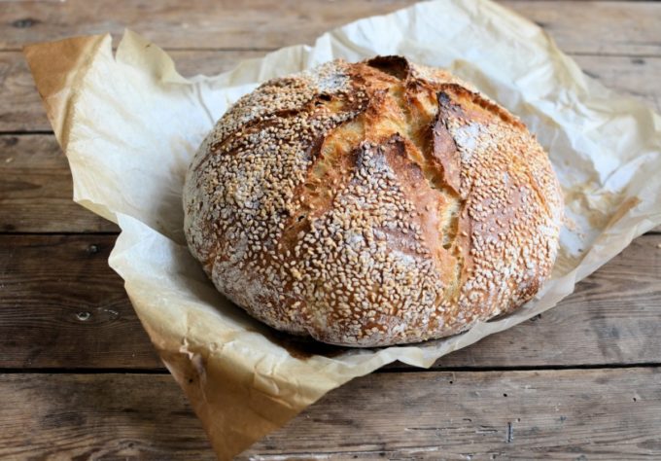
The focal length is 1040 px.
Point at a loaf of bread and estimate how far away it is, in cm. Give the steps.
Position in the image: (373, 205)
Edge pixels: (184, 194), (560, 214)
Size in the image = √((560 − 184)² + (214 − 194)²) = 377 px
Physical size ≈ 23.5 cm
Distance = focal length × physical size ÷ size in the image = 1040 × 23.5 ÷ 377 = 64.8 cm
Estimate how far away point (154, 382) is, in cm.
64.9
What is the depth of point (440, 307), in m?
0.636
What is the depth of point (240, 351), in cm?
61.7
